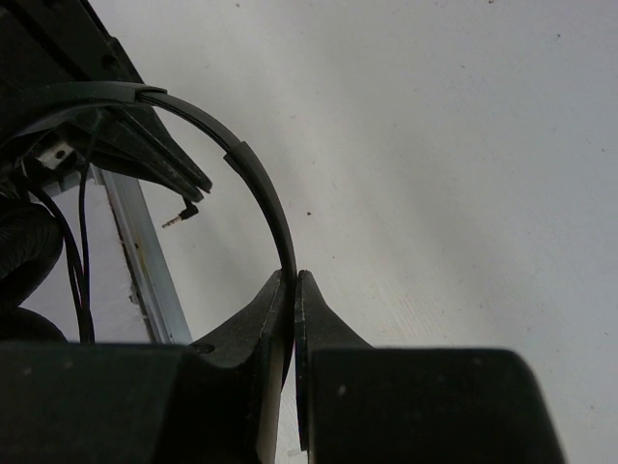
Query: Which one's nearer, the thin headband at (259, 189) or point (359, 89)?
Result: The thin headband at (259, 189).
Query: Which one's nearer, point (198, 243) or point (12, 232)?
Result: Point (12, 232).
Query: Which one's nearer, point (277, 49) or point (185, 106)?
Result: Point (185, 106).
